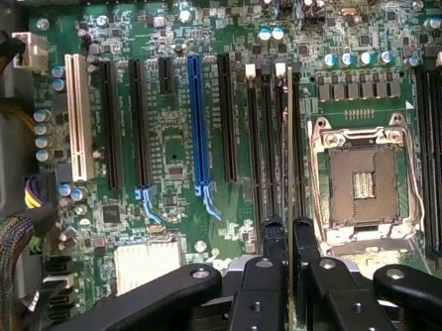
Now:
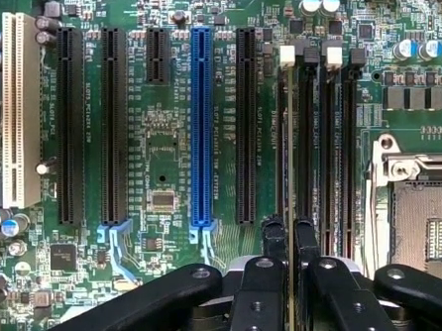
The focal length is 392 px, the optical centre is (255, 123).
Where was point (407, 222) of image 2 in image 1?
[339, 175]
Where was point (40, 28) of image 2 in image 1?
[88, 62]
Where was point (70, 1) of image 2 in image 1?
[105, 42]
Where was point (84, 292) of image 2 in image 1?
[127, 236]
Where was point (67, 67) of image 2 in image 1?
[108, 87]
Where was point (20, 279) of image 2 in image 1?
[83, 231]
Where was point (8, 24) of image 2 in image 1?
[69, 62]
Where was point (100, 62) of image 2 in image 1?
[128, 82]
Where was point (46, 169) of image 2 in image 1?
[98, 154]
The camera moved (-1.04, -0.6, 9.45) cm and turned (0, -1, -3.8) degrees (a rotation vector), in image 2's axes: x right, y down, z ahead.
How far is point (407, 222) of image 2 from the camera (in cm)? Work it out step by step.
Match in image 1: (339, 175)
Lens distortion: small
Corrected for the turn = (339, 175) rotated by (0, 1, 3.8) degrees = (343, 181)
Shift in x = 343 - 407 = -64 px
Pixels from centre = 343 - 255 = 88 px
Depth = (focal length * move right - pixels from centre * move ahead) / shift = (392 * (-1.04) - 88 * 9.45) / (-64) = (-407.68 - 831.6) / (-64) = -1239.28 / (-64) = 19.4 cm
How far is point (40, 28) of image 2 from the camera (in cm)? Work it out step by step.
Match in image 1: (88, 62)
Lens distortion: small
Corrected for the turn = (88, 62) rotated by (0, 1, 3.8) degrees = (100, 52)
Shift in x = 100 - 40 = 60 px
Pixels from centre = 100 - 255 = -155 px
Depth = (focal length * move right - pixels from centre * move ahead) / shift = (392 * (-1.04) - (-155) * 9.45) / 60 = (-407.68 - (-1464.75)) / 60 = 1057.07 / 60 = 17.6 cm
